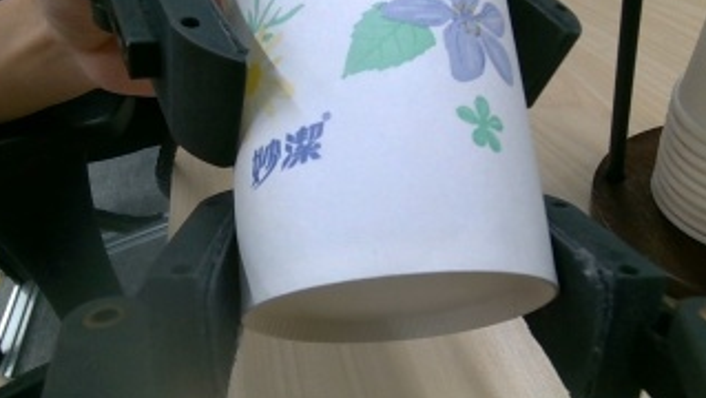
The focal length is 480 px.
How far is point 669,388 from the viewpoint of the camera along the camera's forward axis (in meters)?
0.07

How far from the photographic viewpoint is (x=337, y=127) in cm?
6.1

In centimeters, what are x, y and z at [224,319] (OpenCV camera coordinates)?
(-1.8, 1.7, 6.6)

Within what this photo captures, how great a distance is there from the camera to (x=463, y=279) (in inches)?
2.46

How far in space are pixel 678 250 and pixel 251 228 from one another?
18.1cm

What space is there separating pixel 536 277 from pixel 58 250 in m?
0.44

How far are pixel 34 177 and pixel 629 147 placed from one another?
385 mm

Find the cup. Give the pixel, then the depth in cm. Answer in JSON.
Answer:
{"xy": [390, 138], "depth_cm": 5.9}

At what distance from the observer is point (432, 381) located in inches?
7.09

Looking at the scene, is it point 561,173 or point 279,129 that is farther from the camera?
point 561,173

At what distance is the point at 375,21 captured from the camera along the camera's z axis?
6.3cm

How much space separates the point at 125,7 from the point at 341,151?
0.184 feet

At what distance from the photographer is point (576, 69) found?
308 millimetres

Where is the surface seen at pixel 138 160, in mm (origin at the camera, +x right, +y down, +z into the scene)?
(-799, -144, 1754)

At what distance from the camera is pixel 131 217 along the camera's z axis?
138.1 centimetres

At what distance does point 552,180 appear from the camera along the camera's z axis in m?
0.24

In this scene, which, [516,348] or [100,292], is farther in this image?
[100,292]
